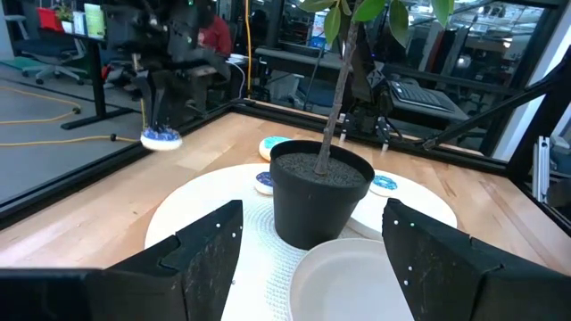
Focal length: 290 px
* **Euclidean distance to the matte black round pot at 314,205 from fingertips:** 19 cm.
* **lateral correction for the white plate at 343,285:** Right.
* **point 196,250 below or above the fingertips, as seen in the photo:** Below.
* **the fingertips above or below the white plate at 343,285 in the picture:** Above.
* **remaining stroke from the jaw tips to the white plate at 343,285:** 14 cm.
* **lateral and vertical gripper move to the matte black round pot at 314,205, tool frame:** 2 cm right, then 9 cm down.
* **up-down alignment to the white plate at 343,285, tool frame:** 16 cm down.
